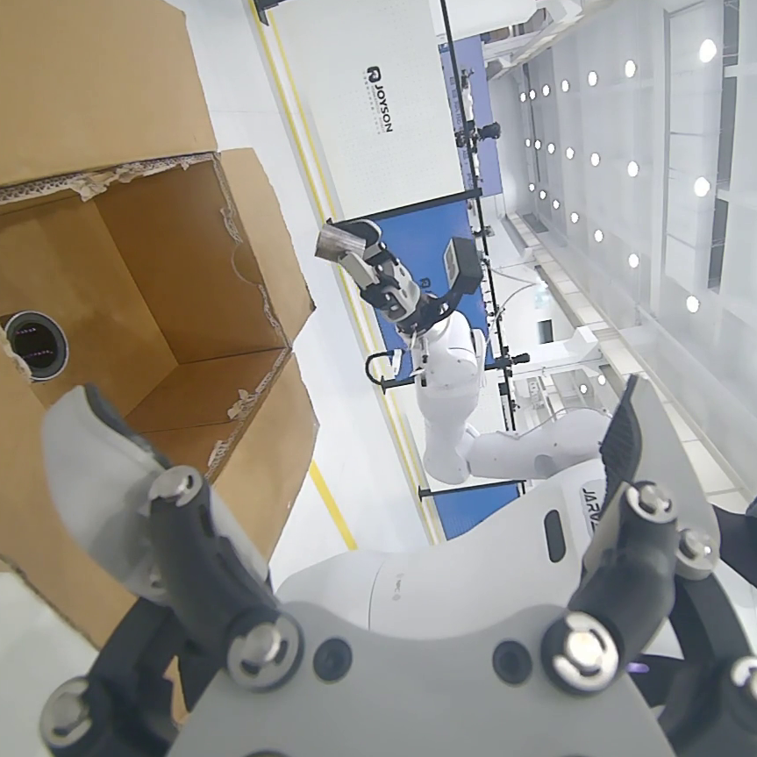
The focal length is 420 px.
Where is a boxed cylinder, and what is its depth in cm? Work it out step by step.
Pixel: (34, 345)
Endpoints: (23, 311), (54, 378)
Span in pixels = sqrt((54 - 23)^2 + (378 - 311)^2) = 74 px
Actual span: about 5.1 cm
Depth = focal length * actual span / span in pixels = 420 * 5.1 / 74 = 28.9 cm
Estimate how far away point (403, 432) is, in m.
4.037
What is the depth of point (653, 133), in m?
5.789
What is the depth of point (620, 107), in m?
6.392
